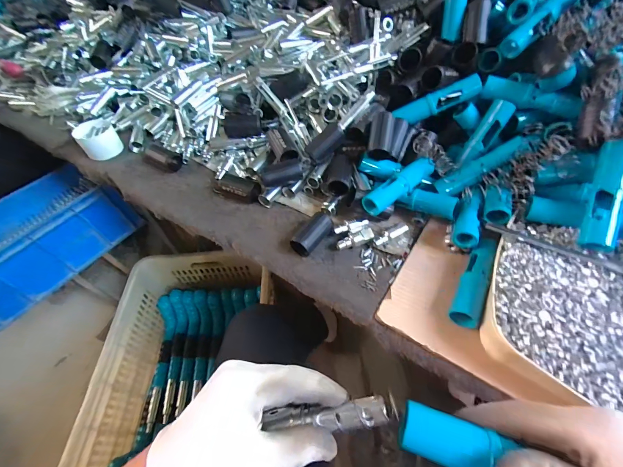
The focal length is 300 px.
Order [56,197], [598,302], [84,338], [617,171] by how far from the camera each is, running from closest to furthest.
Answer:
[598,302] → [617,171] → [56,197] → [84,338]

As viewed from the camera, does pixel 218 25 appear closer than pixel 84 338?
Yes

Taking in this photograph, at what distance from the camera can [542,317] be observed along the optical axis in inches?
10.95

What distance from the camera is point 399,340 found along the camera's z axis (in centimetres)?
34.3

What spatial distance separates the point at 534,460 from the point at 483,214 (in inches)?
11.02

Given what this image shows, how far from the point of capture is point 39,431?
81.2cm

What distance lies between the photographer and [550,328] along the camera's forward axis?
27.2cm

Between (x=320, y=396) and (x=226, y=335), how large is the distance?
0.333m

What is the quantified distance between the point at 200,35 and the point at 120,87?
0.713 ft

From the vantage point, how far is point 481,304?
32.6 cm

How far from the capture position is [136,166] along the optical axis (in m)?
0.549

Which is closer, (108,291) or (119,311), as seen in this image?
(119,311)

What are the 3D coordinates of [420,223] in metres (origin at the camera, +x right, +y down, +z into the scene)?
(0.160, -0.015, 0.434)

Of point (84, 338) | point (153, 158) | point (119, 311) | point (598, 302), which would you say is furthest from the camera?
point (84, 338)

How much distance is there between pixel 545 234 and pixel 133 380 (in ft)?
2.867

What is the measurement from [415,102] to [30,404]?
1.198 metres

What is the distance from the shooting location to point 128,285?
2.471 ft

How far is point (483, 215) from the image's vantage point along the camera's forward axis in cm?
38.1

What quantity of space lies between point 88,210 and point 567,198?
0.889 meters

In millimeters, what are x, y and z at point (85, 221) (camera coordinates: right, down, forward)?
(-519, -29, 678)

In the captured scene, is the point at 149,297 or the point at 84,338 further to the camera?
the point at 84,338

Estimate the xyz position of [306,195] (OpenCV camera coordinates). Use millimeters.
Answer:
(-8, -62, 484)

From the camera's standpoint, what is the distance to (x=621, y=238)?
341 millimetres
